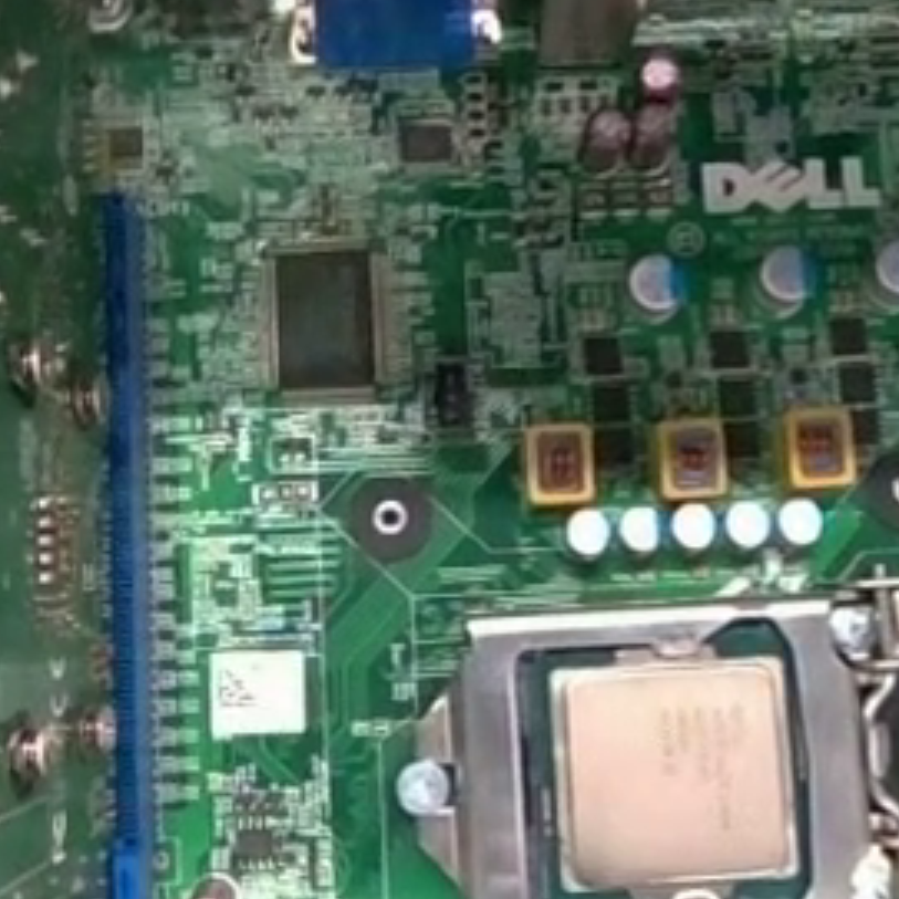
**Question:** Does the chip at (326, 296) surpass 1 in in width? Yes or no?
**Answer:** No.

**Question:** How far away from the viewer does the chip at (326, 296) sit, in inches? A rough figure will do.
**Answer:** 7

